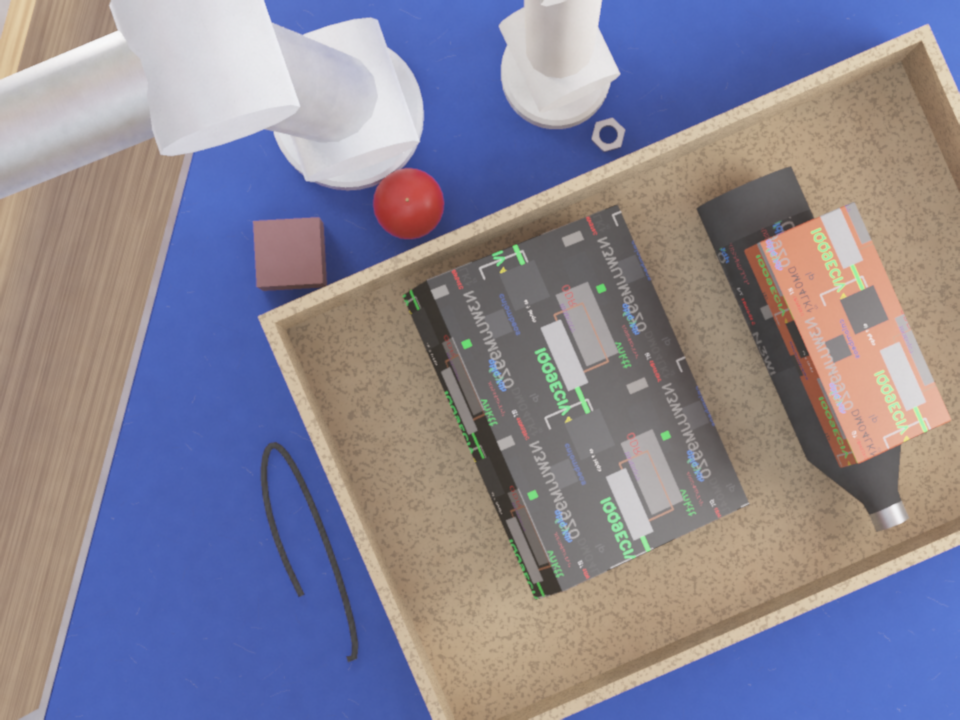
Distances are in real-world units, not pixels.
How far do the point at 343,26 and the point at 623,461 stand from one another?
1.392 ft

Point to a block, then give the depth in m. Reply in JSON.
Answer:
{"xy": [290, 254], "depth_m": 2.254}

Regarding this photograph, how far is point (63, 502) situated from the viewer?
119.09 inches

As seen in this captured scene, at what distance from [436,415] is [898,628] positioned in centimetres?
43.7

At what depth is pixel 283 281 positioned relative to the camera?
2.253 metres

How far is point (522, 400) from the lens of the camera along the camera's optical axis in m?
2.184

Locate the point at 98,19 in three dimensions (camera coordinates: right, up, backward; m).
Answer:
(-0.357, 0.318, -2.498)

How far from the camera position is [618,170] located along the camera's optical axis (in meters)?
2.189

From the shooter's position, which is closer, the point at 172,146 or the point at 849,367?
the point at 172,146

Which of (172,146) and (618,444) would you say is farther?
(618,444)

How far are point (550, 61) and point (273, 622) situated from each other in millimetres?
569

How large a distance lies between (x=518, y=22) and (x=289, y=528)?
487 millimetres

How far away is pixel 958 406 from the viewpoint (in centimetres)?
229.7

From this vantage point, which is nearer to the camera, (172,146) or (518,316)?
(172,146)

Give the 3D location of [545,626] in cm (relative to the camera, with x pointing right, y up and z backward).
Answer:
(5.6, -22.9, -229.4)

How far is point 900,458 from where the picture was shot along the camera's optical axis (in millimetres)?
2296

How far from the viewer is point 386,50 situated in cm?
220.7

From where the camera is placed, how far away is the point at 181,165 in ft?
10.692
